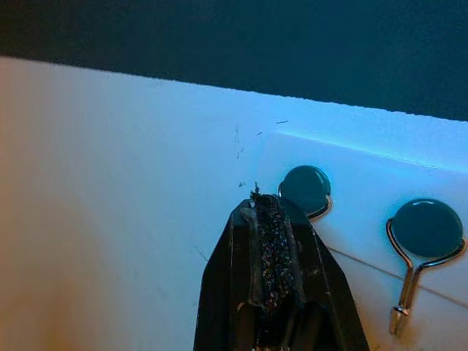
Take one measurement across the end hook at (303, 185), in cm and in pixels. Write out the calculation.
Real span ≈ 2.0 cm
Opposite edges: (287, 173), (329, 204)
Apparent span = √((329 - 287)² + (204 - 173)²) = 52 px
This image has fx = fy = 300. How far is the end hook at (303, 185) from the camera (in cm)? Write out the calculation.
Distance = focal length × real span / apparent span = 300 × 2.0 / 52 = 11.5 cm
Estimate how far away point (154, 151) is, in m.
0.17
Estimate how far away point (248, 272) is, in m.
0.07
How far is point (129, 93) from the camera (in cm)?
19.1
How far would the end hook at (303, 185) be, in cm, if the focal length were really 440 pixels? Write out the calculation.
Distance = focal length × real span / apparent span = 440 × 2.0 / 52 = 16.9 cm
